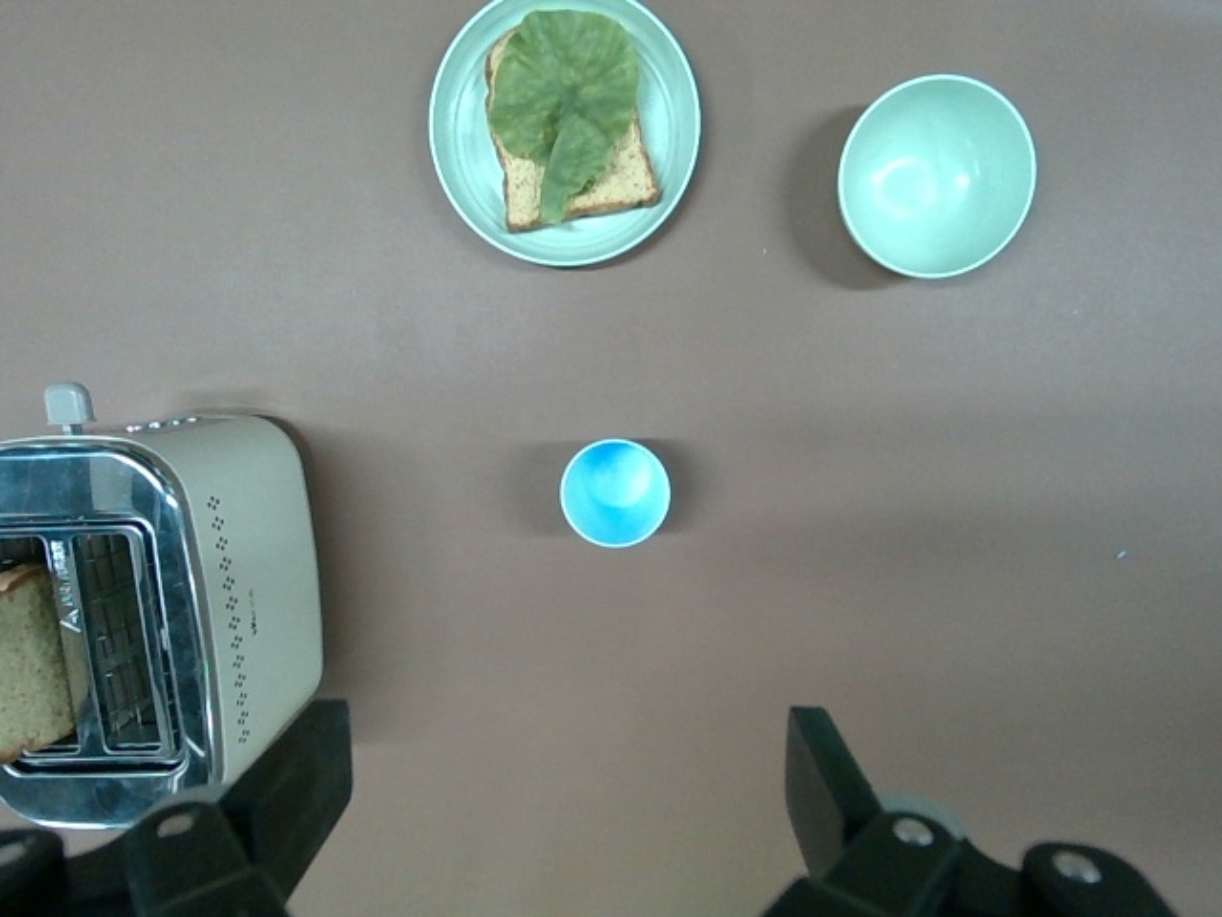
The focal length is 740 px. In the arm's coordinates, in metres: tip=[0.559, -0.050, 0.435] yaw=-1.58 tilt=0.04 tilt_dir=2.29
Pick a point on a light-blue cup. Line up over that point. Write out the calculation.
Light-blue cup: at (613, 486)
Where the gripper would land: (621, 481)
Error right in the image ≈ -0.006 m
Error up in the image ≈ -0.004 m
Image right, in the arm's axes = (cos(yaw), sin(yaw)) = (cos(-1.58), sin(-1.58)) = (-0.009, -1.000)
Image up, in the arm's axes = (-sin(yaw), cos(yaw)) = (1.000, -0.009)
Move = error right · image right + error up · image up = -0.006 · (-0.009, -1.000) + (-0.004) · (1.000, -0.009) = (-0.004, 0.006) m
Goal = tip + move = (0.559, -0.050) + (-0.004, 0.006) = (0.555, -0.044) m
Length of the move = √((-0.004)² + 0.006²) = 0.007 m
Lined up before the move (within 0.02 m)? 0.007 < 0.02, so yes
